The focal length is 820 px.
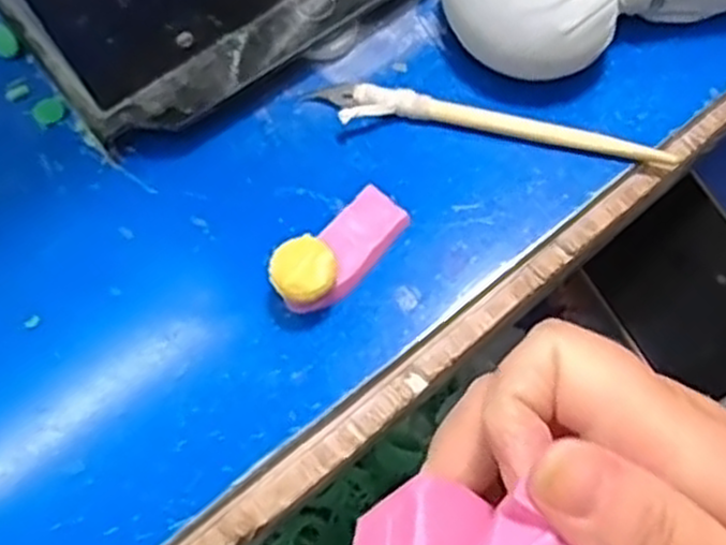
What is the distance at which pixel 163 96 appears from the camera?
0.26 metres

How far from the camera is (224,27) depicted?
26.4cm

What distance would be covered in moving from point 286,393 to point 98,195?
89 mm

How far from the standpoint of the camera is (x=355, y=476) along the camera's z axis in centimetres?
33.4

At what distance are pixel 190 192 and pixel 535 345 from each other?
13.1 centimetres

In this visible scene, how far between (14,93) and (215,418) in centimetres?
13.1

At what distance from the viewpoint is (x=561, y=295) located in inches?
14.88

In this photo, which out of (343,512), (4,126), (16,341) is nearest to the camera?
(16,341)

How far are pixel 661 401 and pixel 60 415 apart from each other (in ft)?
0.53

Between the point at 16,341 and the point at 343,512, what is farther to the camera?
the point at 343,512

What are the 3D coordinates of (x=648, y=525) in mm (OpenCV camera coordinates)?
(56, 49, 153)

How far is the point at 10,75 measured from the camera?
28.7 centimetres

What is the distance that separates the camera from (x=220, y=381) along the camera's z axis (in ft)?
0.79

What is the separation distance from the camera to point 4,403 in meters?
0.24

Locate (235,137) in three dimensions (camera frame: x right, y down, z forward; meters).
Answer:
(-0.040, -0.043, 0.271)

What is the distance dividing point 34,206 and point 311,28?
0.10 metres

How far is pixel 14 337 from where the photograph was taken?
0.821 feet

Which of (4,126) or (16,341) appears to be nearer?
(16,341)

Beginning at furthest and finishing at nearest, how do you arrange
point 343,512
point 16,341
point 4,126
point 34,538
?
point 343,512 > point 4,126 > point 16,341 > point 34,538

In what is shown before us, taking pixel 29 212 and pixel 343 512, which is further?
pixel 343 512

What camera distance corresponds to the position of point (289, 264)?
23.1 centimetres

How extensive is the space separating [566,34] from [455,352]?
0.332ft

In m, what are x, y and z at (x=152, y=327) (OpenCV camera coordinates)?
(-0.059, 0.016, 0.247)
